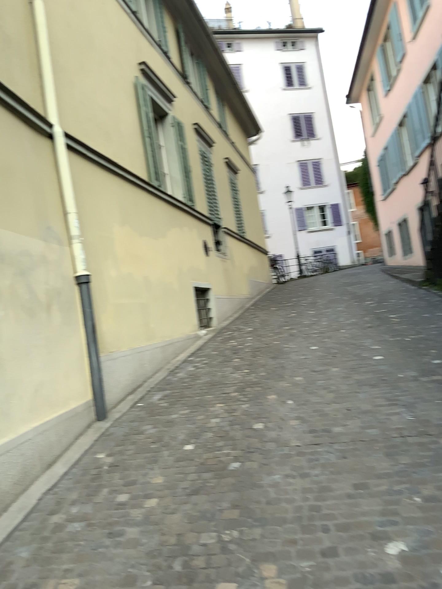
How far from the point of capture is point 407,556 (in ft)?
7.17

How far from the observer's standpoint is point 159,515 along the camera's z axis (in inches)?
110

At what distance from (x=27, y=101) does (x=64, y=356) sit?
2339 millimetres

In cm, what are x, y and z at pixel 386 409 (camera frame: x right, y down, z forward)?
(134, 95, 398)

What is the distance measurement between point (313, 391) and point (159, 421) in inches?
58.5

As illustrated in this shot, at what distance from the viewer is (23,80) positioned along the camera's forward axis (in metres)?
4.45

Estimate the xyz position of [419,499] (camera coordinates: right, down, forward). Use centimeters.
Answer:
(106, 111, 263)

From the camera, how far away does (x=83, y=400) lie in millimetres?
4461

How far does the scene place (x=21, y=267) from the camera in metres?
3.75

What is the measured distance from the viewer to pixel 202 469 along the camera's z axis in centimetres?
332

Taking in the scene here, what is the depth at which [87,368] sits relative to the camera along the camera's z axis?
4715mm

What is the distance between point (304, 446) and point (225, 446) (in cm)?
58

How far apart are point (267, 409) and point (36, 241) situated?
2.45 metres

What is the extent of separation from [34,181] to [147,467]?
2.58 metres

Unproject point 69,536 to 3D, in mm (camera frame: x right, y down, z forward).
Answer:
(-847, 1349, 2715)

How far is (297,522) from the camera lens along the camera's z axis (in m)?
2.56

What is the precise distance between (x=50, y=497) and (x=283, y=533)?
1618 millimetres

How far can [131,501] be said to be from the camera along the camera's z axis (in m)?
2.99
